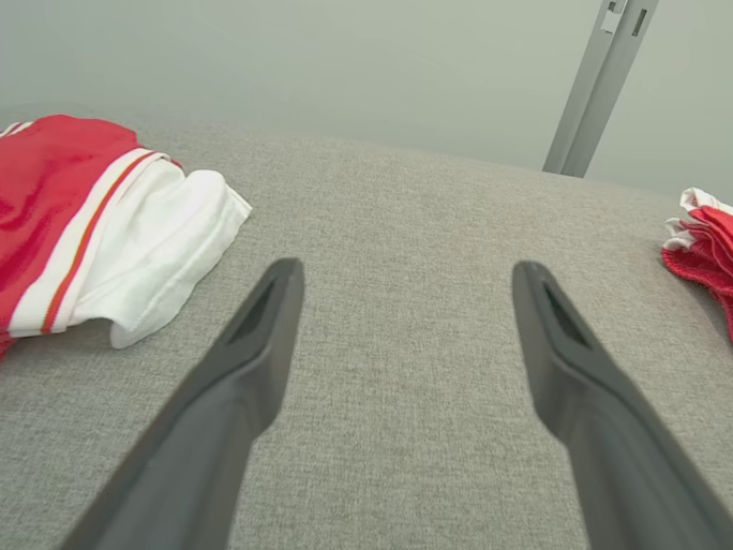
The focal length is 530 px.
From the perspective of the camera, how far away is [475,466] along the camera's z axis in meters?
0.213

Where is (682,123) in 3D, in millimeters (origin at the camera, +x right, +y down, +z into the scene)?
(478, -229, 759)

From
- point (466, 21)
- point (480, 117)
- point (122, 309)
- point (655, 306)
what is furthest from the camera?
point (480, 117)

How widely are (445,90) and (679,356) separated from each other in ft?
1.835

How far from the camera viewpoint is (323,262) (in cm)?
29.8

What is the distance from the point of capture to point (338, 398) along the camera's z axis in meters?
0.228

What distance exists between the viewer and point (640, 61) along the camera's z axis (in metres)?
0.712

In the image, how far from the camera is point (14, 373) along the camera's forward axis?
21.5 centimetres

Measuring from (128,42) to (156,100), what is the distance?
8.5cm

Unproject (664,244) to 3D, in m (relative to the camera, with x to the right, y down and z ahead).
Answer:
(0.207, -0.021, 0.354)

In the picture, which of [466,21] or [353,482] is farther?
[466,21]

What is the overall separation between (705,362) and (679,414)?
0.161 ft

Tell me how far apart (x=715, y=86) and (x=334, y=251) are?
720 mm

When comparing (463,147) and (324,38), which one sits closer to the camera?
(324,38)

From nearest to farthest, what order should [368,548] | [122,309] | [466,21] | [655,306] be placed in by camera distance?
[368,548] < [122,309] < [655,306] < [466,21]

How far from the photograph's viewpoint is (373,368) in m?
0.244

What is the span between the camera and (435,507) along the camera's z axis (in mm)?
199

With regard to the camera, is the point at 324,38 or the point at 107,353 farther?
the point at 324,38

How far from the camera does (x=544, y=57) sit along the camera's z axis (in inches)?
27.90

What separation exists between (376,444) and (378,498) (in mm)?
22

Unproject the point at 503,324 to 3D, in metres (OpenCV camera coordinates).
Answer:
(0.073, 0.026, 0.278)

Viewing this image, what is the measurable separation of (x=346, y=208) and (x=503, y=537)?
220 mm

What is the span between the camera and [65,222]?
249mm
